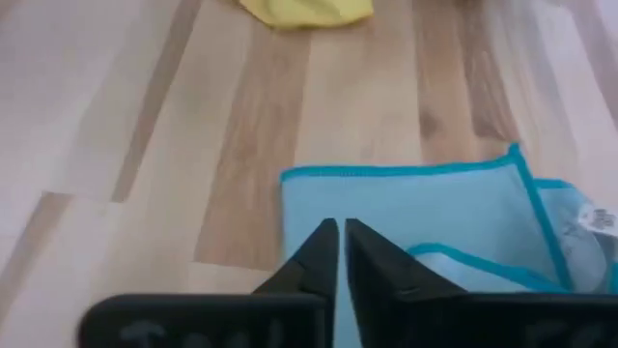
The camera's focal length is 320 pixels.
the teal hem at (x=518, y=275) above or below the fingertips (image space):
Below.
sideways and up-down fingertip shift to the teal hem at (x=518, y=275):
10.9 cm right, 6.1 cm down.
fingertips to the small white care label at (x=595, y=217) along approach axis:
5.7 cm.
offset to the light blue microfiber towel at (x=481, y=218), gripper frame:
10.1 cm right, 4.3 cm down, 8.7 cm forward.
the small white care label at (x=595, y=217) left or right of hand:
Right.
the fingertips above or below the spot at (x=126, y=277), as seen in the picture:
Above.
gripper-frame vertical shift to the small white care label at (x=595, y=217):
2.6 cm down.
